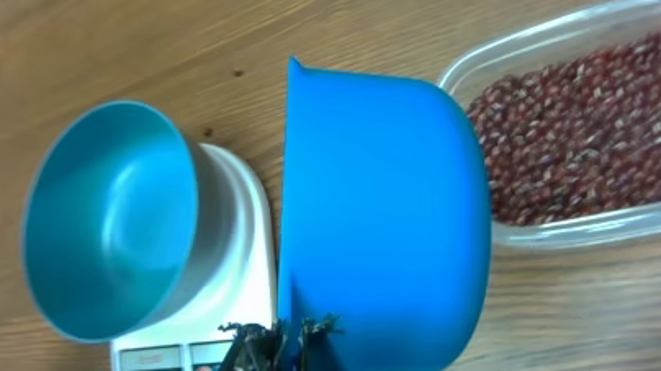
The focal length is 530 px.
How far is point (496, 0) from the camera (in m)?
0.378
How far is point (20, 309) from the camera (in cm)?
53.1
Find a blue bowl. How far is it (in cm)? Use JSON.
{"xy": [110, 226], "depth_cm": 43.6}
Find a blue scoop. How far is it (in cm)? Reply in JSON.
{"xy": [386, 195], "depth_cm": 10.2}
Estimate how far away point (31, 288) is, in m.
0.379
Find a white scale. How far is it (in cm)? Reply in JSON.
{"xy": [167, 357], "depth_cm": 41.0}
